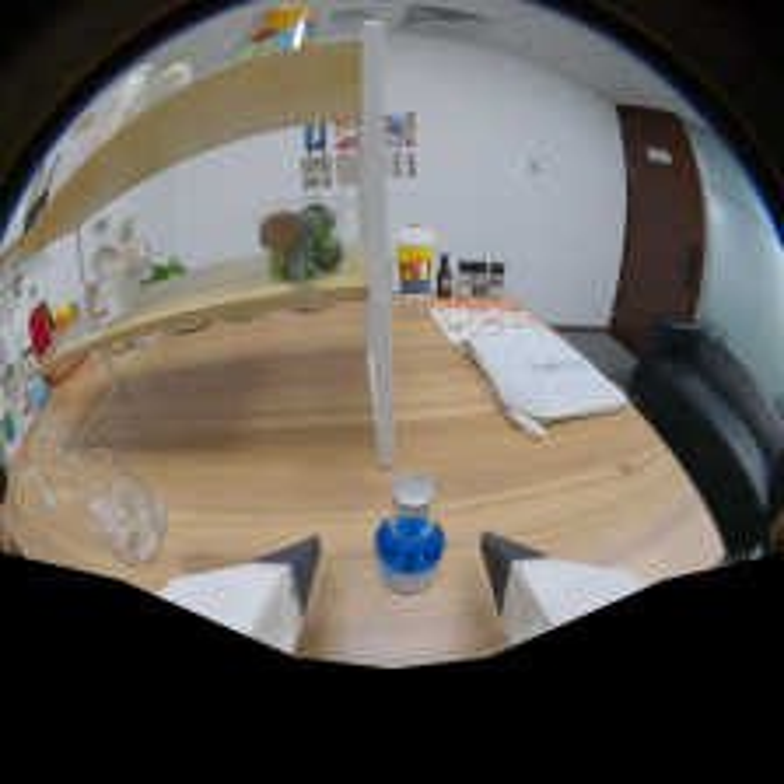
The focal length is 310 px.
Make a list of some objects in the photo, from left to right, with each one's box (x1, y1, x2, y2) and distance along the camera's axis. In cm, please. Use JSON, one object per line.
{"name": "wooden shelf", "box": [32, 245, 368, 378], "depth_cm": 18.6}
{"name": "blue liquid bottle", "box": [374, 472, 444, 595], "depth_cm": 14.4}
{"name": "yellow wipes canister", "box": [396, 224, 438, 298], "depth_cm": 55.0}
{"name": "orange patterned placemat", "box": [427, 301, 542, 343], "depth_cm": 53.8}
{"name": "spice jar", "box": [472, 262, 490, 298], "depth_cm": 62.2}

